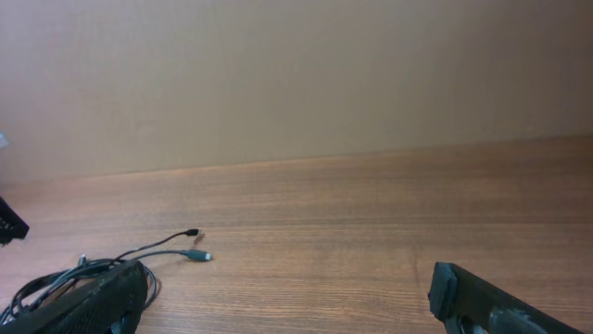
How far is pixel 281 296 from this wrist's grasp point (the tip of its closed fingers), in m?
0.25

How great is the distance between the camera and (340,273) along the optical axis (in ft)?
1.11

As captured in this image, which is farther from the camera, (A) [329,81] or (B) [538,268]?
(A) [329,81]

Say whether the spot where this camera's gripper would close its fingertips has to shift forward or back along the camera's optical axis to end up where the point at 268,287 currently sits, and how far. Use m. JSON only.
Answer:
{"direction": "forward", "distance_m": 0.241}

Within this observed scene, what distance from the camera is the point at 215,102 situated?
2.021 ft

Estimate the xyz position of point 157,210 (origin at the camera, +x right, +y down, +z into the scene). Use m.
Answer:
(-0.243, 0.079, 0.537)

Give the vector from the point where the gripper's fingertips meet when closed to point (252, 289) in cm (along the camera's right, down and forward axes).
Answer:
(-4.6, 10.3, 24.0)

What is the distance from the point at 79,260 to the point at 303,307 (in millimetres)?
344

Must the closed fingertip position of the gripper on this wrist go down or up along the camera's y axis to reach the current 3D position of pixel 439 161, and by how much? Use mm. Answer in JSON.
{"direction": "up", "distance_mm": 42}

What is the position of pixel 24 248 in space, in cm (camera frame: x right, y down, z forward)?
(-44.4, 13.6, 49.1)

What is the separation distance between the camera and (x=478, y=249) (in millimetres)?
336

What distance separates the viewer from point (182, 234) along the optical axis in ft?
1.45

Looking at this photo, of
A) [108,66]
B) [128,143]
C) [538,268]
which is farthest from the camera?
[128,143]

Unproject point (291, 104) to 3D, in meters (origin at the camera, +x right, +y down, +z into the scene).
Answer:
(-0.005, -0.121, 0.594)

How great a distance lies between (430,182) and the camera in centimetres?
47.8

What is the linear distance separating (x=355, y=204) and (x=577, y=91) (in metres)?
0.44

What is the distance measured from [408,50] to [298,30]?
19.4cm

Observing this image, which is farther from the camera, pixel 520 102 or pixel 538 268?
pixel 520 102

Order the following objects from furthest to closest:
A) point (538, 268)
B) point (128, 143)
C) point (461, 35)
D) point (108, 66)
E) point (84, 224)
1. point (128, 143)
2. point (108, 66)
3. point (84, 224)
4. point (461, 35)
5. point (538, 268)

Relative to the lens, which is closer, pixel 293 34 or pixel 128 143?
pixel 293 34

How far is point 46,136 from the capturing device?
0.72 m

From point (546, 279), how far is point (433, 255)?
3.95 inches

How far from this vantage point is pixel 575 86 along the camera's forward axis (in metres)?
0.51

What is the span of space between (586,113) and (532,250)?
0.37m

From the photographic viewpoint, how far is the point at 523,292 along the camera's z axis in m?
0.28

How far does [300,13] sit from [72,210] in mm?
578

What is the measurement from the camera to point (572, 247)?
1.040 feet
